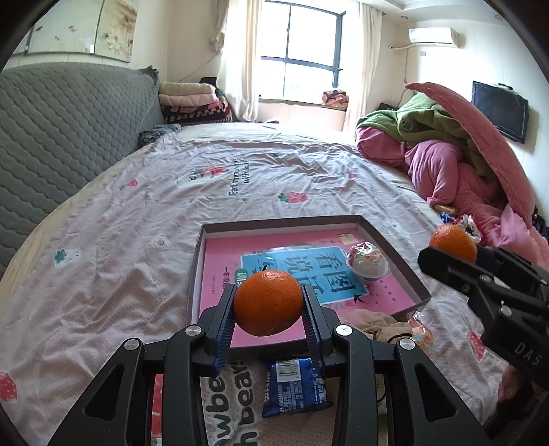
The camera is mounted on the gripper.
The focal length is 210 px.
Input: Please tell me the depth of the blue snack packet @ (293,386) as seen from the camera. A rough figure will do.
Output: about 15 centimetres
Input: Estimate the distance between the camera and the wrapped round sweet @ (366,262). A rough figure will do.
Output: about 26 centimetres
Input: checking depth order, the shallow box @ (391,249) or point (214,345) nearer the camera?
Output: point (214,345)
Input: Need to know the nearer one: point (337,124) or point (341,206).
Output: point (341,206)
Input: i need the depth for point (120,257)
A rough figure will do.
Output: about 29 centimetres
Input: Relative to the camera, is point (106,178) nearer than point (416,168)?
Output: yep
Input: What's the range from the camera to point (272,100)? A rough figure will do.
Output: about 241 centimetres
